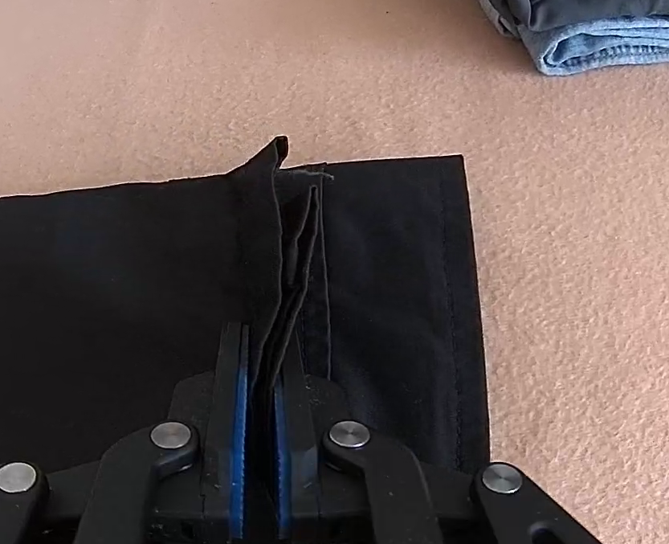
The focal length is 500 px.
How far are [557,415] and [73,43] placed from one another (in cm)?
27.3

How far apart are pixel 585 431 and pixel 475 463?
0.034 metres

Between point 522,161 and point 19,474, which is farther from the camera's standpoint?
point 522,161

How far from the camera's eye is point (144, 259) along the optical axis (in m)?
0.143

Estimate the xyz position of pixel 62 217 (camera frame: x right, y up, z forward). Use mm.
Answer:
(-92, 17, 150)

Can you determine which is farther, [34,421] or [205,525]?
[34,421]

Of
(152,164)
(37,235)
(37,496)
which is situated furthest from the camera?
(152,164)

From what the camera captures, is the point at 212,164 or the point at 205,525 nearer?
the point at 205,525

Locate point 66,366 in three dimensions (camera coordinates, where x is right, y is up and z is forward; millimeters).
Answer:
(-81, -32, 136)

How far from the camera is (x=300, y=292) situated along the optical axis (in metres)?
0.125

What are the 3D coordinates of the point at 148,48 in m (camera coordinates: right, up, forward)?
(-0.085, 0.105, 0.205)

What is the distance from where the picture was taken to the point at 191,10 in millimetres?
212

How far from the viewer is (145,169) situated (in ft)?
0.572

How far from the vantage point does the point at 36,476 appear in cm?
6.4

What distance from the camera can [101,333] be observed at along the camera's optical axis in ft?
0.451

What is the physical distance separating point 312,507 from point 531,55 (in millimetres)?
167

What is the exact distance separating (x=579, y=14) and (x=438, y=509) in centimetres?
15.6

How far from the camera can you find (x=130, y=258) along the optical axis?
0.471 feet

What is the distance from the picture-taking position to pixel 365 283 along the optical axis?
0.430ft

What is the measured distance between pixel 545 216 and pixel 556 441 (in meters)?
0.068

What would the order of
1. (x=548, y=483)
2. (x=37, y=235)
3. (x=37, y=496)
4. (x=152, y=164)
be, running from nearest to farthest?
1. (x=37, y=496)
2. (x=548, y=483)
3. (x=37, y=235)
4. (x=152, y=164)

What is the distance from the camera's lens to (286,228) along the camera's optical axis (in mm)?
134

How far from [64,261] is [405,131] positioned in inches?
4.86
